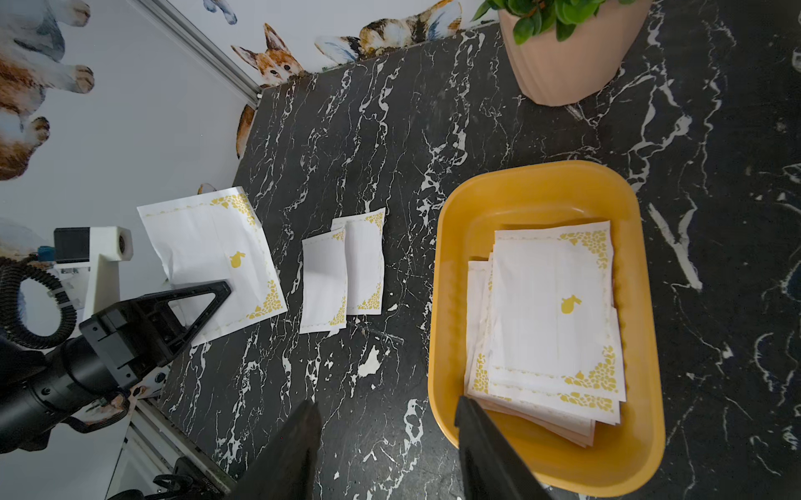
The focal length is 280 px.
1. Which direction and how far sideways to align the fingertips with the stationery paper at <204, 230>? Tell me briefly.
Measured left/right from the fingertips, the stationery paper at <204, 230> sits 0.195 m left.
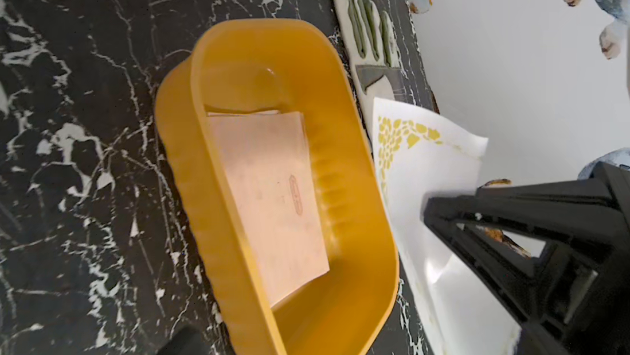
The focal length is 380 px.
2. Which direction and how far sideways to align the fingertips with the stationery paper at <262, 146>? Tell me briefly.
Measured left/right from the fingertips, the stationery paper at <262, 146> sits 0.079 m left.
